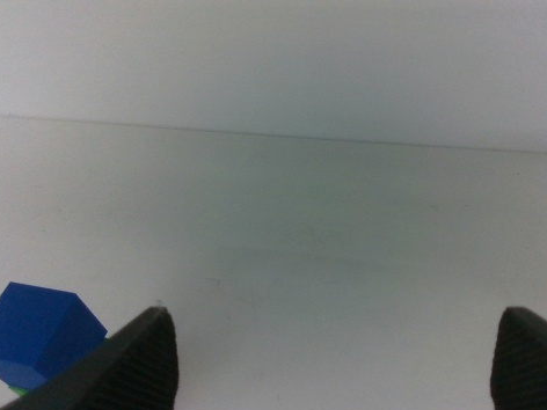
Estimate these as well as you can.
**Looking down from my wrist, is the blue cube off to my left?**
yes

**What advance is still needed to bring the fingertips level with the blue cube?**
172 mm

